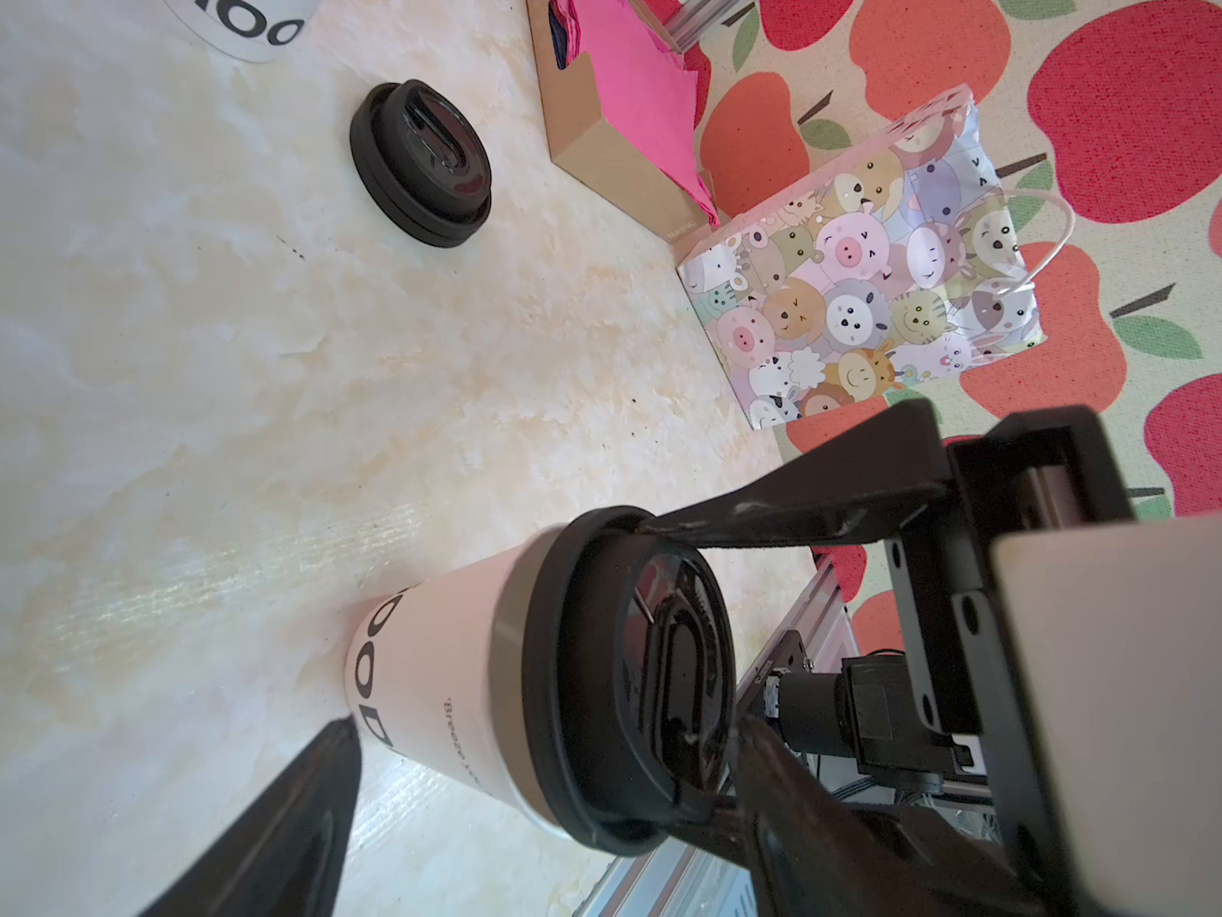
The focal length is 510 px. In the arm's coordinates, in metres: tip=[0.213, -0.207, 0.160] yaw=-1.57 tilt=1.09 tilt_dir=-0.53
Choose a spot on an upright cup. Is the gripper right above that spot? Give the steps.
Upright cup: at (436, 697)
Spot straight below the gripper: (260, 715)
Gap right in the image ≈ 0.023 m
Gap up in the image ≈ 0.006 m
Image right, in the arm's axes = (cos(yaw), sin(yaw)) = (cos(-1.57), sin(-1.57)) = (0.001, -1.000)
Image up, in the arm's axes = (-sin(yaw), cos(yaw)) = (1.000, 0.001)
Move = gap right × image right + gap up × image up = 0.023 × (0.001, -1.000) + 0.006 × (1.000, 0.001) = (0.006, -0.023) m
Target = tip + move = (0.213, -0.207) + (0.006, -0.023) = (0.219, -0.230) m
Length of the move = √(0.006² + (-0.023)²) = 0.024 m
Lined up (within 0.02 m)? 0.024 ≥ 0.02, so no
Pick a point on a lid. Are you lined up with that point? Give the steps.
Lid: at (562, 674)
Spot straight below the gripper: (260, 715)
Gap right in the image ≈ 0.025 m
Gap up in the image ≈ 0.011 m
Image right, in the arm's axes = (cos(yaw), sin(yaw)) = (cos(-1.57), sin(-1.57)) = (0.001, -1.000)
Image up, in the arm's axes = (-sin(yaw), cos(yaw)) = (1.000, 0.001)
Move = gap right × image right + gap up × image up = 0.025 × (0.001, -1.000) + 0.011 × (1.000, 0.001) = (0.011, -0.025) m
Target = tip + move = (0.213, -0.207) + (0.011, -0.025) = (0.224, -0.232) m
Length of the move = √(0.011² + (-0.025)²) = 0.027 m
Lined up (within 0.02 m)? 0.027 ≥ 0.02, so no
